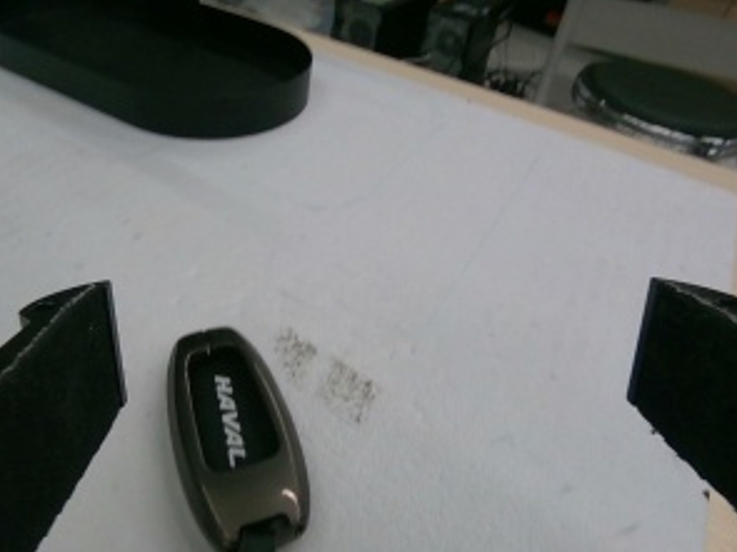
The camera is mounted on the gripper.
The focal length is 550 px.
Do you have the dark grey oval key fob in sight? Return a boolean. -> true
